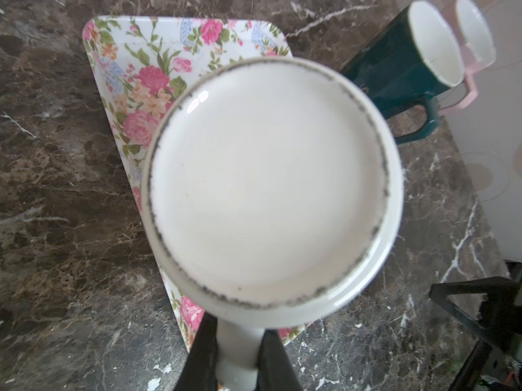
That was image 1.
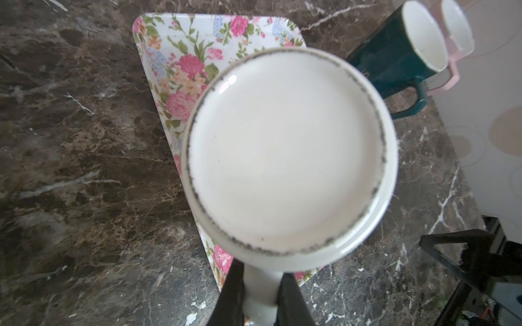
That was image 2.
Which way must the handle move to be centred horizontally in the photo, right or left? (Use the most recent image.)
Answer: left
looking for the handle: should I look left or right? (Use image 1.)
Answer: right
